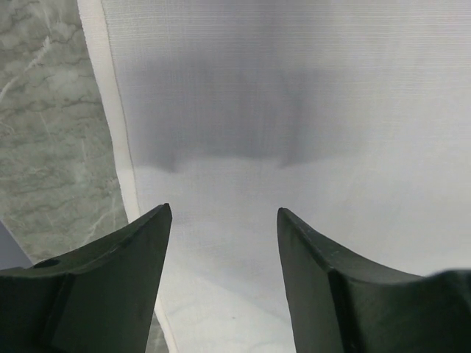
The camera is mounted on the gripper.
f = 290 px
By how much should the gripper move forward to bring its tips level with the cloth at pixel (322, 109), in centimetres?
4.8

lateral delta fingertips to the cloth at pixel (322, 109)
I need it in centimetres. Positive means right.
5.3

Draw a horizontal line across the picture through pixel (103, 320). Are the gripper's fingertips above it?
yes

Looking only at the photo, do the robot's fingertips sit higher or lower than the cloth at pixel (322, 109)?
lower

